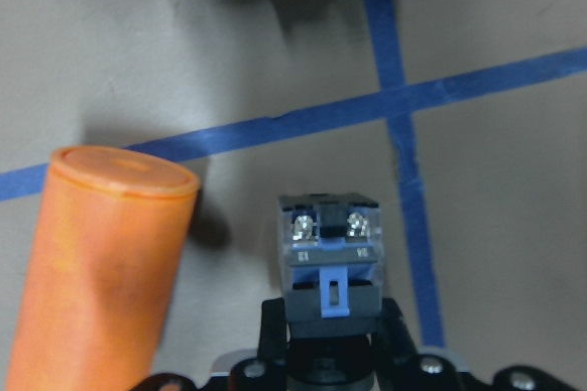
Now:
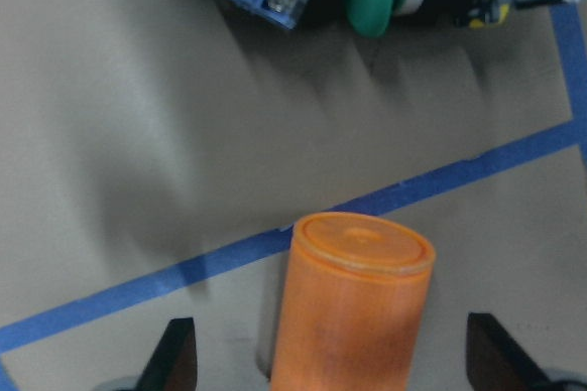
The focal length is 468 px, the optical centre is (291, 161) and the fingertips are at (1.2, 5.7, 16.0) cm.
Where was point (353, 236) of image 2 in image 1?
[119, 163]
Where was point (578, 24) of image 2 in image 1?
out of view
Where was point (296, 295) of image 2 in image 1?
[46, 208]
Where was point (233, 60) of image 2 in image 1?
out of view
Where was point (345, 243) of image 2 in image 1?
[106, 166]
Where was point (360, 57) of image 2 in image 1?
out of view
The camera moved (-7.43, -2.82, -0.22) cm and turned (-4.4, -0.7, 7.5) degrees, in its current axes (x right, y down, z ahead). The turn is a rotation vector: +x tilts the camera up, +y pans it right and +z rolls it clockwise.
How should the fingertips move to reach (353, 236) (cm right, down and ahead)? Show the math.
In image 1: (119, 163)
Lens distortion: small
Corrected for the turn = (119, 163) rotated by (4.4, 0.7, -7.5) degrees = (125, 149)
Disparity in x = 125 - 353 = -228 px
Pixels from centre = 125 - 291 = -166 px
Depth = (focal length * move right - pixels from centre * move ahead) / disparity = (468 * (-7.43) - (-166) * (-0.22)) / (-228) = (-3477.24 - 36.52) / (-228) = -3513.76 / (-228) = 15.4 cm
Right of the camera = (x - centre x) * depth / focal length = (353 - 291) * 15.4 / 468 = 2.0 cm
Down from the camera = (y - centre y) * depth / focal length = (236 - 161) * 15.4 / 468 = 2.5 cm
Offset = (right, down, depth) - fingertips = (2.0, 2.5, 15.4) - (1.2, 5.7, 16.0) = (0.8, -3.2, -0.6) cm
Would closing now pinch that exact spot? no
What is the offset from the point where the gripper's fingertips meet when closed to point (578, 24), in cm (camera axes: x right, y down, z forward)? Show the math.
In image 1: out of view, so can't triangulate
Estimated depth ~ 16.7 cm
Right of the camera = (x - centre x) * depth / focal length = (578 - 291) * 16.7 / 468 = 10.2 cm
Down from the camera = (y - centre y) * depth / focal length = (24 - 161) * 16.7 / 468 = -4.9 cm
Offset = (right, down, depth) - fingertips = (10.2, -4.9, 16.7) - (1.2, 5.7, 16.0) = (9.0, -10.6, 0.7) cm
Would closing now pinch that exact spot? no
